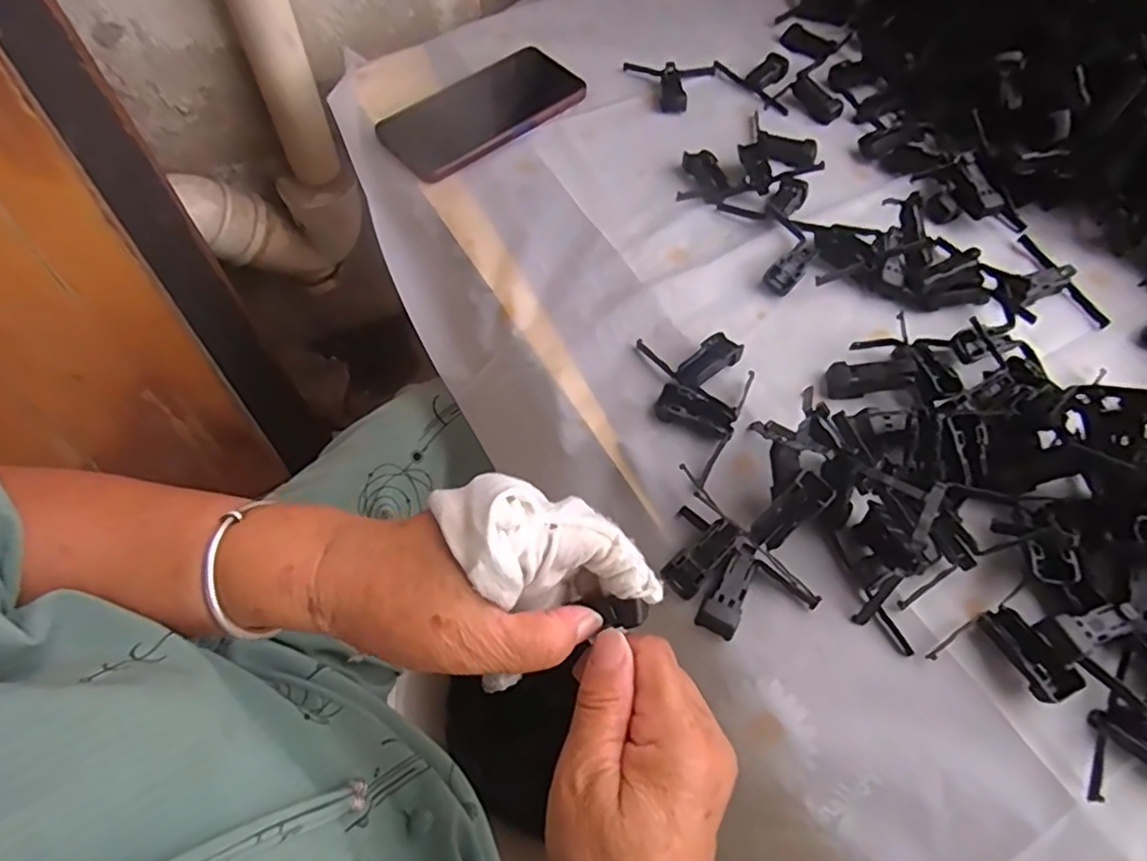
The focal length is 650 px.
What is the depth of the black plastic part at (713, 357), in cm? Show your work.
Opposite edges: (677, 380), (734, 342)
Actual span across the line of sight ≈ 4.4 cm
Apparent span = √((734 - 677)² + (380 - 342)²) = 69 px
Depth = focal length × actual span / apparent span = 650 × 4.4 / 69 = 41.4 cm
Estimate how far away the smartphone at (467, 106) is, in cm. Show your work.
Opposite edges: (398, 159), (571, 71)
Actual span across the line of sight ≈ 15.8 cm
Apparent span = √((571 - 398)² + (159 - 71)²) = 194 px
Depth = focal length × actual span / apparent span = 650 × 15.8 / 194 = 52.9 cm
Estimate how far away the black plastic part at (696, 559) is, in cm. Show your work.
Opposite edges: (714, 521), (688, 599)
Actual span across the line of sight ≈ 4.4 cm
Apparent span = √((714 - 688)² + (599 - 521)²) = 82 px
Depth = focal length × actual span / apparent span = 650 × 4.4 / 82 = 34.9 cm
